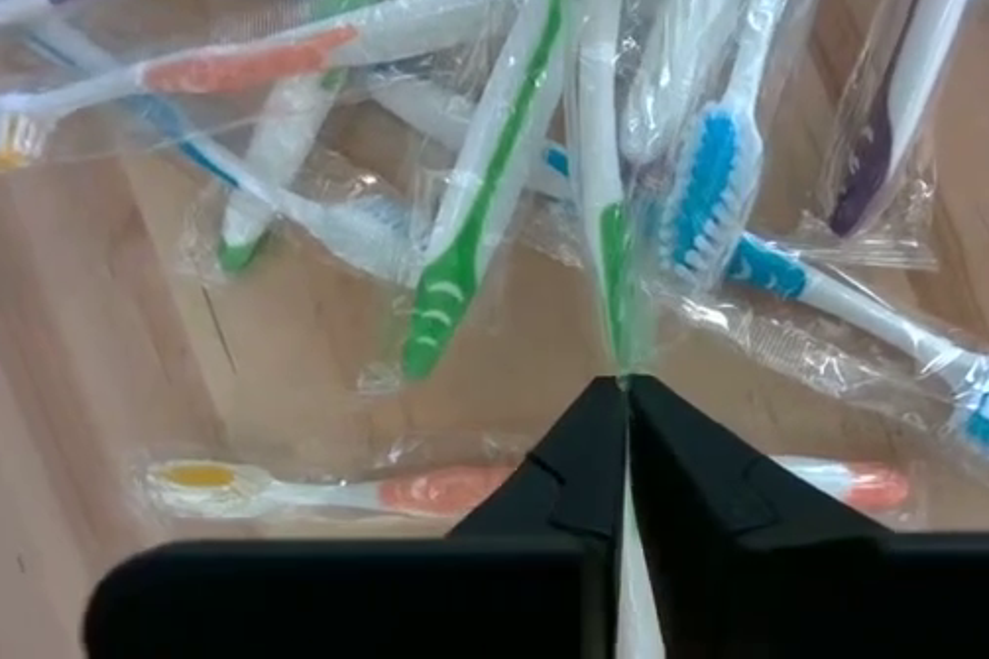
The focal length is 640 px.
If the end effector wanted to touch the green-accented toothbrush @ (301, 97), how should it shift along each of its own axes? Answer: 7.4 centimeters left, then 4.8 centimeters up, then 5.6 centimeters forward
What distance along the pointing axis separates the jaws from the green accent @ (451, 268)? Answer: 1.8 centimeters
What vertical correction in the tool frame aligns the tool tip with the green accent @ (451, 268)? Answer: 1.9 centimeters up
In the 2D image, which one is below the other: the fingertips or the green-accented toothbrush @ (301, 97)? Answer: the fingertips
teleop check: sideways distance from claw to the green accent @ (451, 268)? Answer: 3.4 centimeters left
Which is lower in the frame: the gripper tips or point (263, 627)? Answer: point (263, 627)
